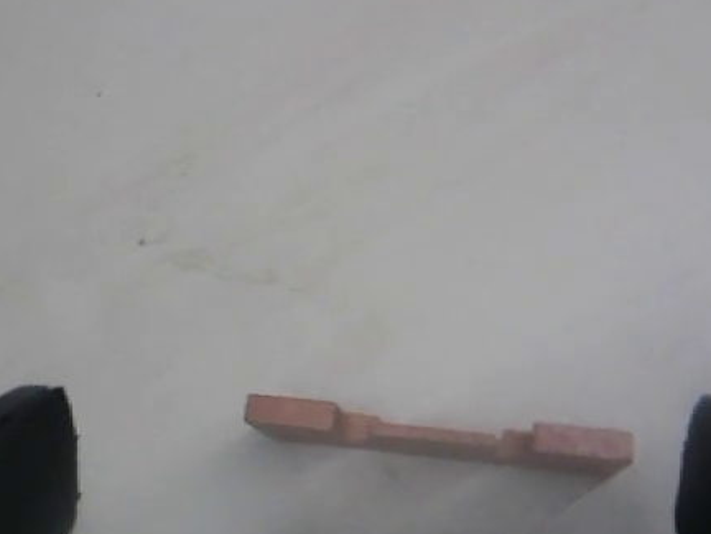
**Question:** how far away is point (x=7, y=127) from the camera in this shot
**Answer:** About 0.231 metres.

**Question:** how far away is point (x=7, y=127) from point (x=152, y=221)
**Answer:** About 0.055 metres.

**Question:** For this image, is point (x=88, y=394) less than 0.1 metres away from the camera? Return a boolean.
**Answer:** False

